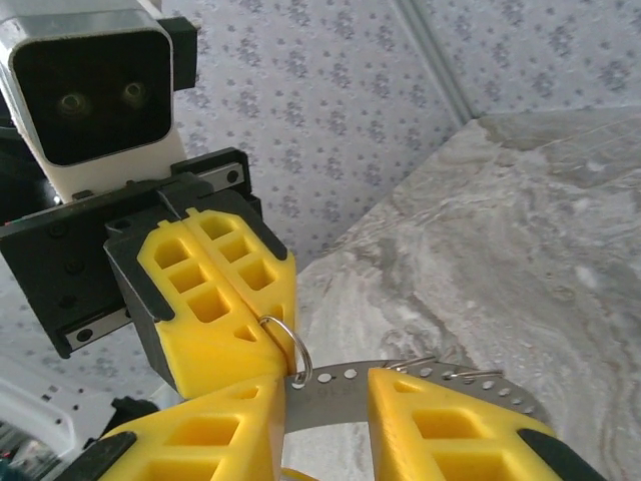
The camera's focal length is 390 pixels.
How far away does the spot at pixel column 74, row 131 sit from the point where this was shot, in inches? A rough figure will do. 5 in.
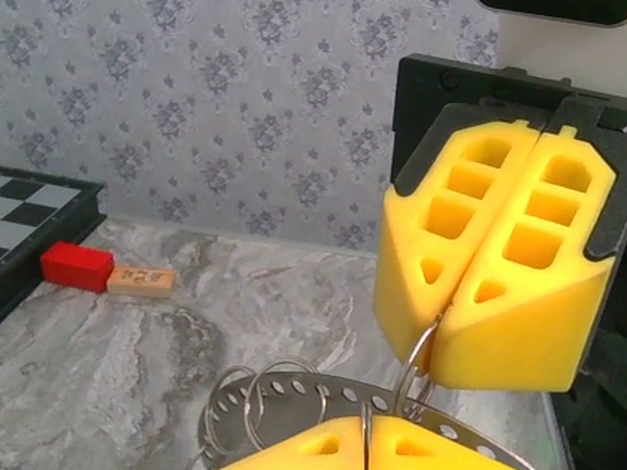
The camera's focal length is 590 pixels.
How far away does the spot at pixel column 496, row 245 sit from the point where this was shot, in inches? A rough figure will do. 5 in.
